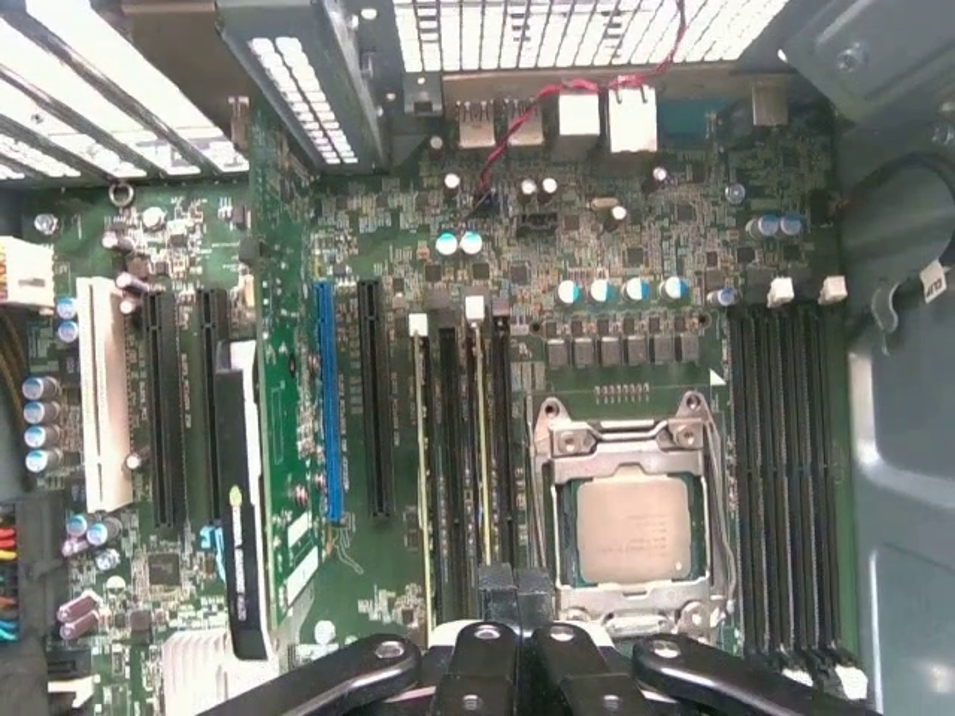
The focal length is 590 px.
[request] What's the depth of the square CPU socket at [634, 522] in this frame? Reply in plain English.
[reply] The camera is separated from the square CPU socket at [634, 522] by 225 mm.
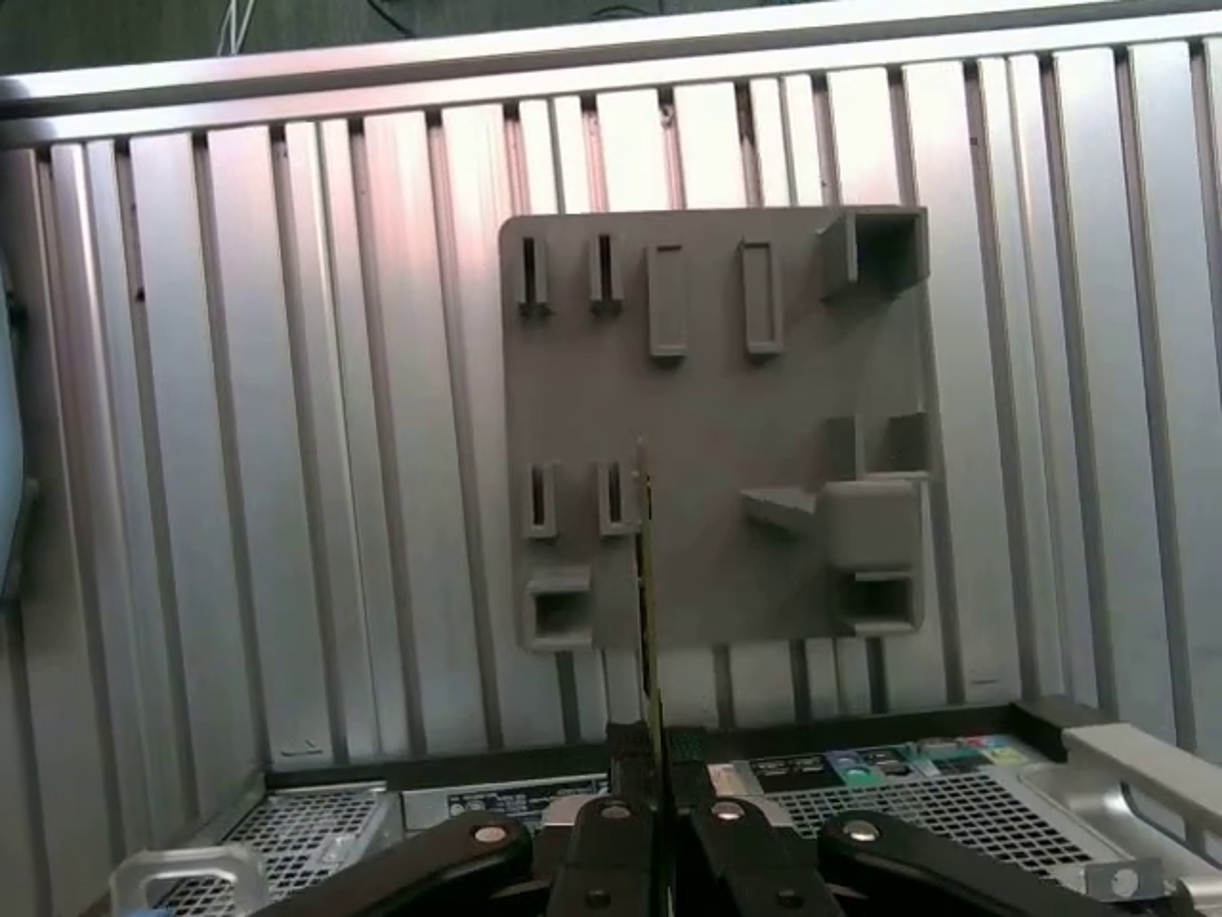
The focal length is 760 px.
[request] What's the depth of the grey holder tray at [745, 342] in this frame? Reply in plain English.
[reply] The camera is separated from the grey holder tray at [745, 342] by 370 mm.
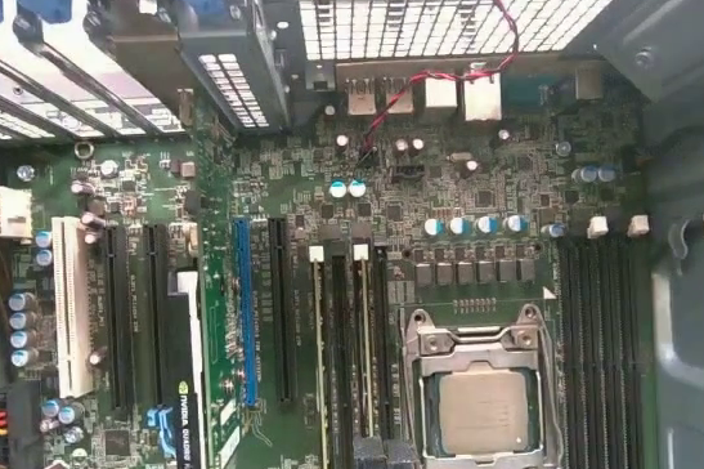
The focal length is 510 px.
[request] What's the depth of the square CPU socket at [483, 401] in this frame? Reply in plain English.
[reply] The camera is separated from the square CPU socket at [483, 401] by 249 mm.
